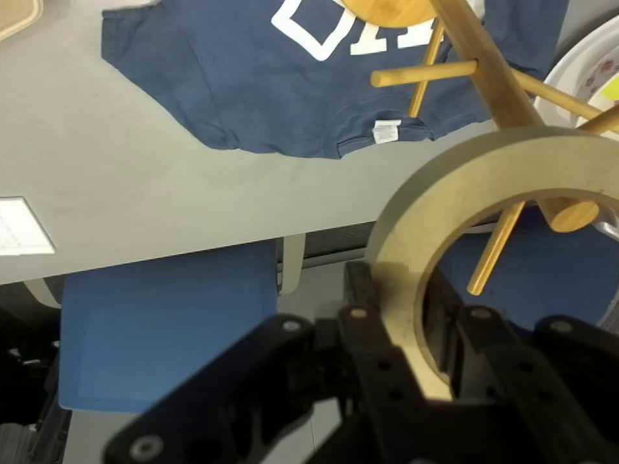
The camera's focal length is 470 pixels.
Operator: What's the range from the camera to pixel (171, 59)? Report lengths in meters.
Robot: about 0.526 m
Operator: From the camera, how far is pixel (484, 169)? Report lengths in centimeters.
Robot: about 14.2 cm
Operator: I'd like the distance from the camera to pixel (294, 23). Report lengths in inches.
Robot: about 20.1 in
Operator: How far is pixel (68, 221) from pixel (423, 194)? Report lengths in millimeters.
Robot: about 701 mm
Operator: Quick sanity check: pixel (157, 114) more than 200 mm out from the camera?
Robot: yes
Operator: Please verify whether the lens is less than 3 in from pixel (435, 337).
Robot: no
